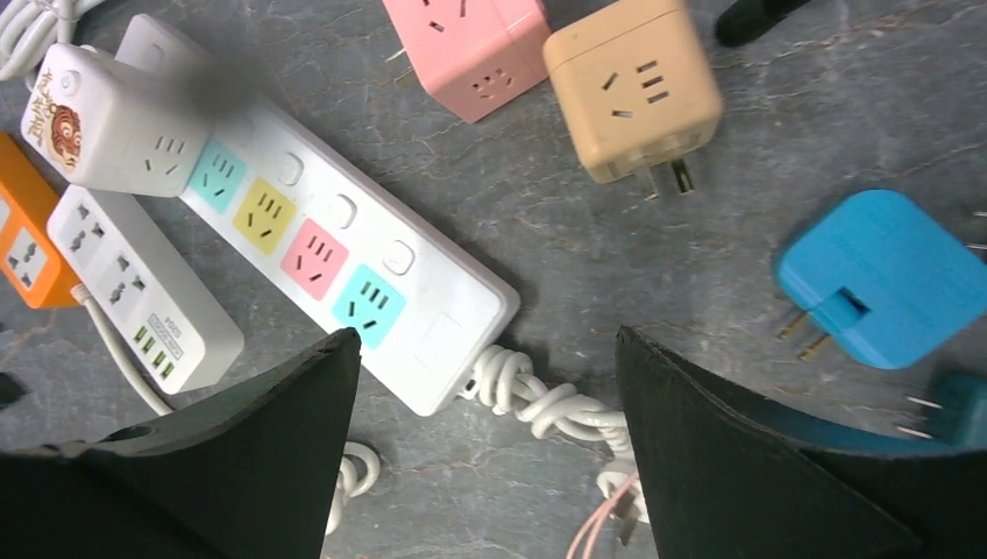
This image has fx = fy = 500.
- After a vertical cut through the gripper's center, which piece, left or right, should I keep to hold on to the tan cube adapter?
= right
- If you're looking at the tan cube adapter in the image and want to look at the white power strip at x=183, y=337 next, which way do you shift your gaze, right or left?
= left
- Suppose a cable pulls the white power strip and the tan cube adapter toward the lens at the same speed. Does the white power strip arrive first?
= no
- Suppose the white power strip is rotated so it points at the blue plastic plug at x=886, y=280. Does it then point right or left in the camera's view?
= right
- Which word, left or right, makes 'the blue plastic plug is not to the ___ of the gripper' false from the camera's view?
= right
